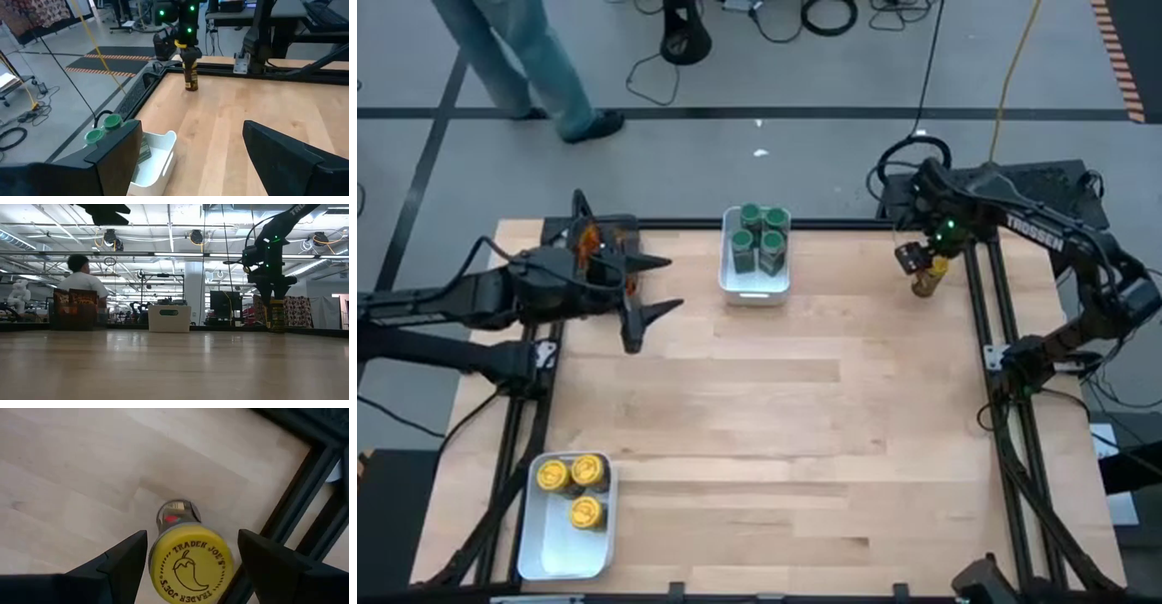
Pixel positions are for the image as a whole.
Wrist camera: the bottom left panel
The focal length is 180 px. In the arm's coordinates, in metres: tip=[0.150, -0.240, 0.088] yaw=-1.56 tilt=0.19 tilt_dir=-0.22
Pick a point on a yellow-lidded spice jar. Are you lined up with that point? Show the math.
Yellow-lidded spice jar: at (190, 562)
Going straight down, the gripper lands at: (191, 536)
Offset right in the picture ≈ -0.003 m
Offset up in the picture ≈ -0.011 m
Picture right, in the arm's axes = (cos(yaw), sin(yaw)) = (cos(-1.56), sin(-1.56)) = (0.011, -1.000)
Picture up, in the arm's axes = (-sin(yaw), cos(yaw)) = (1.000, 0.011)
Move = offset right × picture right + offset up × picture up = -0.003 × (0.011, -1.000) + (-0.011) × (1.000, 0.011) = (-0.011, 0.003) m
Target = tip + move = (0.150, -0.240) + (-0.011, 0.003) = (0.139, -0.237) m
Distance to move = √((-0.011)² + 0.003²) = 0.011 m
Lined up (within 0.02 m)? 0.011 < 0.02, so yes
